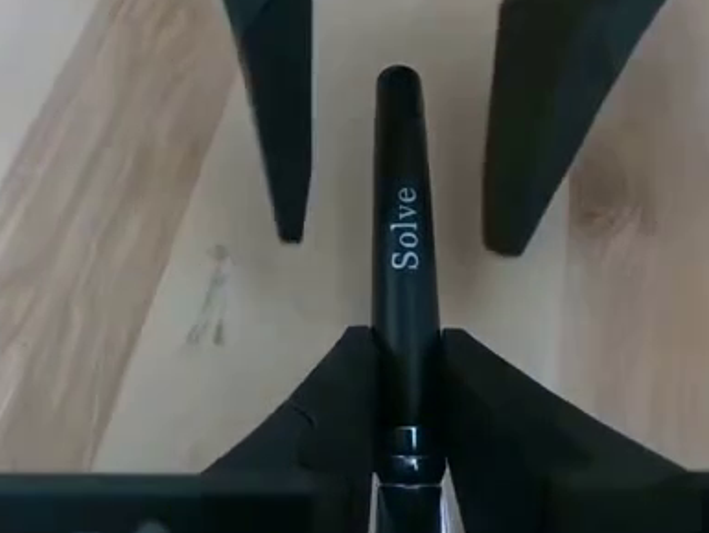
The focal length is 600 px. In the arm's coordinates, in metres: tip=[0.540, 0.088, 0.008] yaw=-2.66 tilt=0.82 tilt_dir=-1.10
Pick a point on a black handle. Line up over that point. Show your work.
Black handle: at (398, 307)
Where the gripper would land: (406, 346)
Offset right in the picture ≈ -0.002 m
Offset up in the picture ≈ 0.003 m
Picture right, in the arm's axes = (cos(yaw), sin(yaw)) = (cos(-2.66), sin(-2.66)) = (-0.886, -0.463)
Picture up, in the arm's axes = (-sin(yaw), cos(yaw)) = (0.463, -0.886)
Move = offset right × picture right + offset up × picture up = -0.002 × (-0.886, -0.463) + 0.003 × (0.463, -0.886) = (0.003, -0.002) m
Goal = tip + move = (0.540, 0.088) + (0.003, -0.002) = (0.543, 0.086) m
Length of the move = √(0.003² + (-0.002)²) = 0.004 m
Lined up before moving (within 0.02 m)? 0.004 < 0.02, so yes
